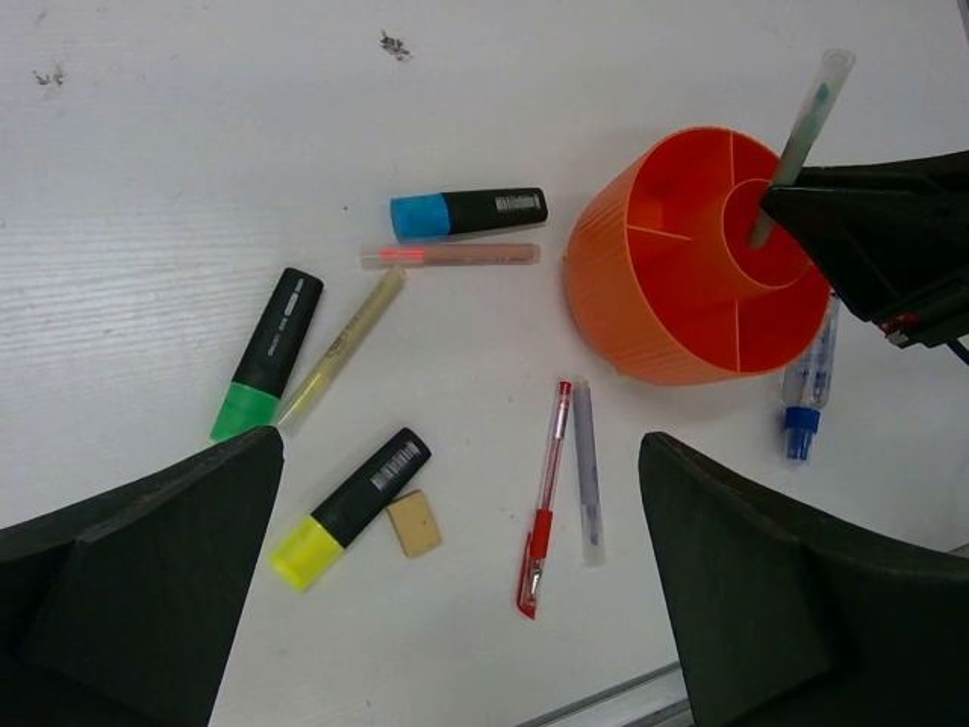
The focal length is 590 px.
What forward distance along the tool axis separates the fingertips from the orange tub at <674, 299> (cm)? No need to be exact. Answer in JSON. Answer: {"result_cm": 18}
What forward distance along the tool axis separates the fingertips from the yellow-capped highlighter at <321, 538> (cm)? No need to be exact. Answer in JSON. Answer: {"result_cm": 5}
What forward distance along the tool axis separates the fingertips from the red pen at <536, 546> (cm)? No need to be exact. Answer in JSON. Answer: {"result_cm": 7}
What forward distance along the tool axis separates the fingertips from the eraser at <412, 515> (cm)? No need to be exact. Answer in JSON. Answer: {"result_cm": 7}
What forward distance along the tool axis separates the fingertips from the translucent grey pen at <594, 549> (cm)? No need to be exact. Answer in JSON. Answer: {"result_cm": 7}
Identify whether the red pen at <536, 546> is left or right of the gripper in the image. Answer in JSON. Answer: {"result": "right"}
